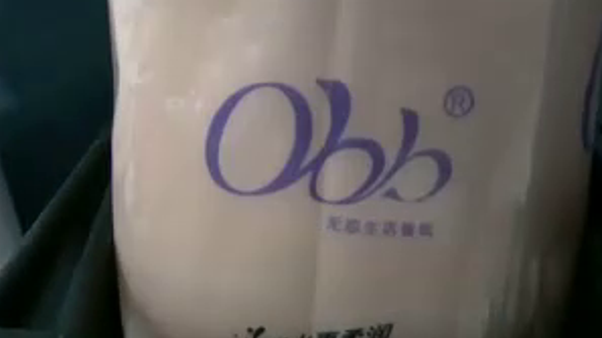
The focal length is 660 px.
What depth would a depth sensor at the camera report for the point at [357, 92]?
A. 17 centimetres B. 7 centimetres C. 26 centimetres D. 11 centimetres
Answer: B.
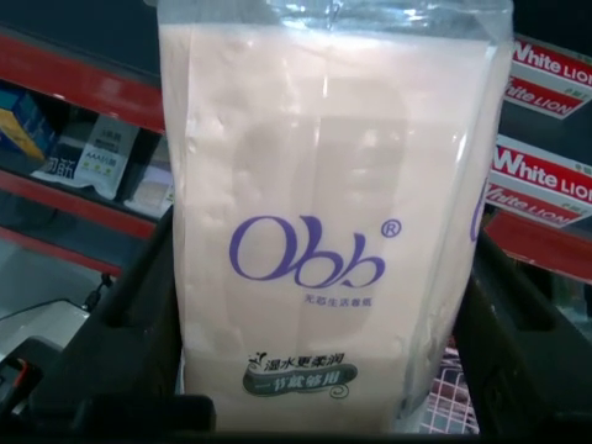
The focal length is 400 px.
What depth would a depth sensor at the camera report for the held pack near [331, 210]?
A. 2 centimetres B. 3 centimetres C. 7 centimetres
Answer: C.
